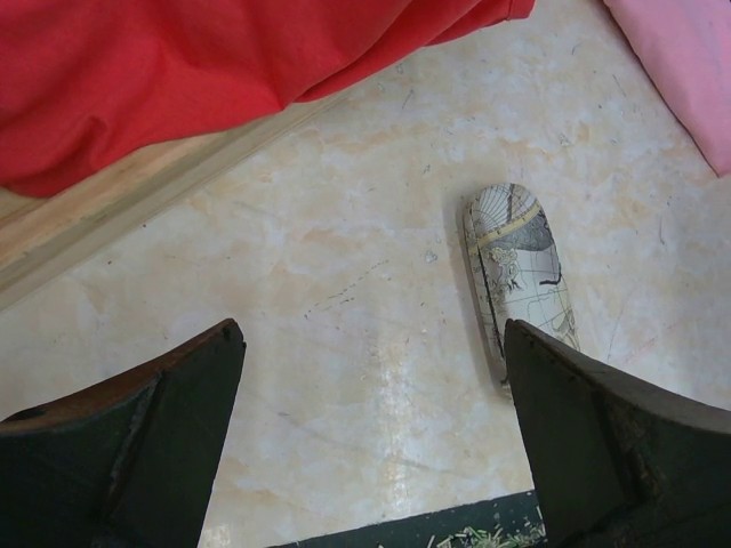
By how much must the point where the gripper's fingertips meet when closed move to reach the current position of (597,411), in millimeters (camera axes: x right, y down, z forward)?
(44, 8, -62)

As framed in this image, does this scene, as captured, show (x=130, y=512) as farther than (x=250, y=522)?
No

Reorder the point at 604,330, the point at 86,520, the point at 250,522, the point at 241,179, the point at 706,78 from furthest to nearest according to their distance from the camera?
1. the point at 706,78
2. the point at 604,330
3. the point at 241,179
4. the point at 250,522
5. the point at 86,520

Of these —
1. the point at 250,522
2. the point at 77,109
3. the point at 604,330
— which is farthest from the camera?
the point at 604,330

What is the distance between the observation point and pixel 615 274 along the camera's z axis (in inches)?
14.48

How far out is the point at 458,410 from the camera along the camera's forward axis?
0.975 ft

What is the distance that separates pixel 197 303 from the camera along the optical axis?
25.5 centimetres

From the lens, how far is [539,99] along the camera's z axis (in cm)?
37.7

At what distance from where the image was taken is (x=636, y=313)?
36.7 cm

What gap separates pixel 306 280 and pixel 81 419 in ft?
0.69

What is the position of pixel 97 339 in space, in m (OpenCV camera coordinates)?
(-0.145, 0.034, 0.235)

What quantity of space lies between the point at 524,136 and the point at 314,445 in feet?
0.94

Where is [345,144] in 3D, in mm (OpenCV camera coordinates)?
(-18, -90, 307)

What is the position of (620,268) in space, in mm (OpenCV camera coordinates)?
(209, -5, 371)

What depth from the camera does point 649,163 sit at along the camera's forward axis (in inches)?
16.07

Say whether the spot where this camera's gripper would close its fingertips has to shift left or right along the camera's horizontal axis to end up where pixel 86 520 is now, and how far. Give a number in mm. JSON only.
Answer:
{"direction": "left", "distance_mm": 47}

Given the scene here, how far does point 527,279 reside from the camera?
288 mm

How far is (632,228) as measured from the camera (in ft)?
1.26

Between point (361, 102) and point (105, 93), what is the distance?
16.5 cm

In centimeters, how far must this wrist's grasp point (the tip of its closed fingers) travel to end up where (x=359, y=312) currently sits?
13.8

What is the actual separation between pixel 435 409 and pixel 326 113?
212 millimetres

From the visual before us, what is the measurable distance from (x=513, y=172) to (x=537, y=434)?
27.2 centimetres

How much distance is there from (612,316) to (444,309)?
153mm

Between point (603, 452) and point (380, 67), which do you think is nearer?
point (603, 452)

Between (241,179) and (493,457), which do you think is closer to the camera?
(241,179)

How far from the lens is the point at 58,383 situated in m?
0.23

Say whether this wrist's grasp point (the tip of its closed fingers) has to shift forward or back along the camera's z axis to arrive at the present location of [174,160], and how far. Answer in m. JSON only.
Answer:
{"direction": "forward", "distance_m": 0.065}
